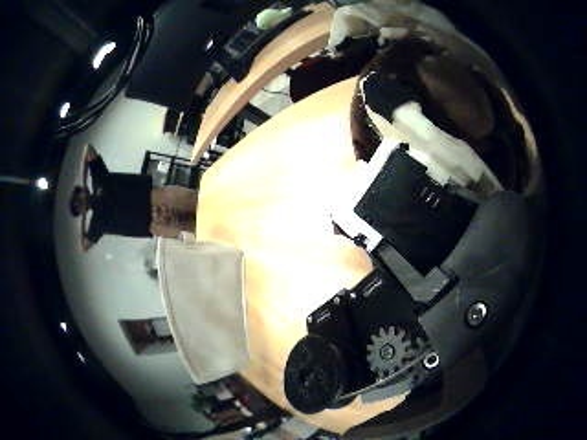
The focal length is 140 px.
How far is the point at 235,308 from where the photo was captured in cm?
23.8

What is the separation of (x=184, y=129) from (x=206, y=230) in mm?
2700

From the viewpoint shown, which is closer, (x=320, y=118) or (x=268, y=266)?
(x=320, y=118)

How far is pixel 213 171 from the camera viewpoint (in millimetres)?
461

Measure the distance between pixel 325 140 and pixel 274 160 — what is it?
100mm

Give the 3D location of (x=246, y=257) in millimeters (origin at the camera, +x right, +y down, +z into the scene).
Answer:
(-91, 82, 262)

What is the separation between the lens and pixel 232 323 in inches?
8.90

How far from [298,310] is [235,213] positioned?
23.8cm

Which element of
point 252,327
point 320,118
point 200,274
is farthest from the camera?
point 252,327

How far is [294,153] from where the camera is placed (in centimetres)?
20.2

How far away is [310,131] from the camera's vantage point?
0.185 meters

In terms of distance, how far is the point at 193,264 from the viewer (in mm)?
192

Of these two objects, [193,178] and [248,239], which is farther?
[193,178]

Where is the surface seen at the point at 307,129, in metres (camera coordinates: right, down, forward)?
(0.022, -0.134, 0.190)

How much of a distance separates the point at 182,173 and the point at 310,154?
280.3 centimetres

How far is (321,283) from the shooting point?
6.11 inches

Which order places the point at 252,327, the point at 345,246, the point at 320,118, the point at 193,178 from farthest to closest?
the point at 193,178
the point at 252,327
the point at 320,118
the point at 345,246

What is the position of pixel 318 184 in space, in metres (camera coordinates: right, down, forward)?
(0.032, -0.041, 0.171)

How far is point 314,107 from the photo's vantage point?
0.184 metres

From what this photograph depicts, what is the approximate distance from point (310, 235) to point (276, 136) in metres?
0.194

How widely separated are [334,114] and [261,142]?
0.544 feet

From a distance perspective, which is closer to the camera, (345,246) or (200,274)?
(345,246)

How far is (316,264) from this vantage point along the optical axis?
16.3cm
